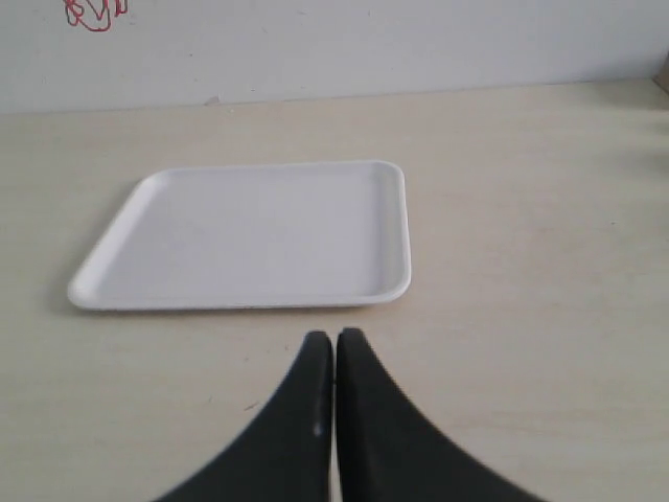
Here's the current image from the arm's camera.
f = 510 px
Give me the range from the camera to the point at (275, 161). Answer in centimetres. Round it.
55
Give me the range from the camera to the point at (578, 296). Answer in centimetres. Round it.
36
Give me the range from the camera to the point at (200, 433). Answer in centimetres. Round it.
30
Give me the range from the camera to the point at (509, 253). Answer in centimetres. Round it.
40
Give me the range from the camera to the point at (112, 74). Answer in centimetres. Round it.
67
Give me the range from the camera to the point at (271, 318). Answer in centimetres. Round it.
37
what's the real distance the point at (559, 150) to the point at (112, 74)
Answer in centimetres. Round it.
55
